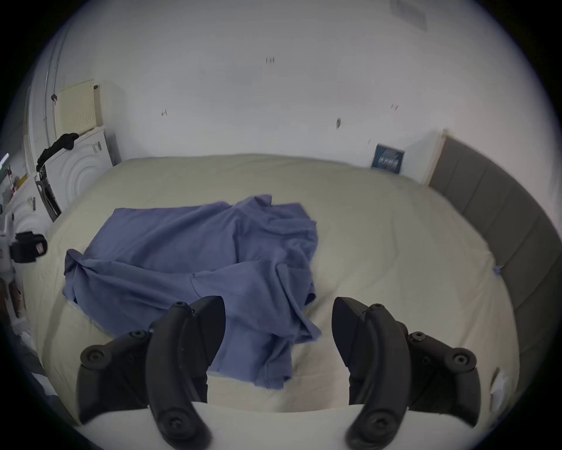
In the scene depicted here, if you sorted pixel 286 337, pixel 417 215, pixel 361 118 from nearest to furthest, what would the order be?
pixel 286 337
pixel 417 215
pixel 361 118

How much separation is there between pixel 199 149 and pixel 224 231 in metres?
0.76

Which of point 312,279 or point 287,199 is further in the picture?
point 287,199

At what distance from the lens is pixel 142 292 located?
19.4 centimetres

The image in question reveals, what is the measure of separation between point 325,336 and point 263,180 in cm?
46.0

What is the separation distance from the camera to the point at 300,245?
0.29 metres

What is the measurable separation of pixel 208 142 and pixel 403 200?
96.0 centimetres

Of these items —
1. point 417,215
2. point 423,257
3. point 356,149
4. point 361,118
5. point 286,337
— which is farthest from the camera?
point 356,149

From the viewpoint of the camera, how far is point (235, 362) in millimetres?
154

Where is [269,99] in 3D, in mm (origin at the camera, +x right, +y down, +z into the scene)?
(-56, -587, 630)

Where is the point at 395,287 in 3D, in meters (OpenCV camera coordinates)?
(0.208, 0.113, 0.242)

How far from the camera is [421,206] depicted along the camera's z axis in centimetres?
45.6

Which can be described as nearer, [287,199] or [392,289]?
[392,289]

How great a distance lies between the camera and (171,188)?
474mm

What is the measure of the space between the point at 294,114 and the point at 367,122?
0.36 meters

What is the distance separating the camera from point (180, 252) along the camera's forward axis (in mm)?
277

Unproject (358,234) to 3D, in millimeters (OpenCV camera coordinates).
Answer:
(171, 20, 345)

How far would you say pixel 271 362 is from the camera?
0.516 feet

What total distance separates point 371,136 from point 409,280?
72.4 cm

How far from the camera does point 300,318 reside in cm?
18.7

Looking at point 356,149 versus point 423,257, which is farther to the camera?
point 356,149

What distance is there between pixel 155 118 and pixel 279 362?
1.25m

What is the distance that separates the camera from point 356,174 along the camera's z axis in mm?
625
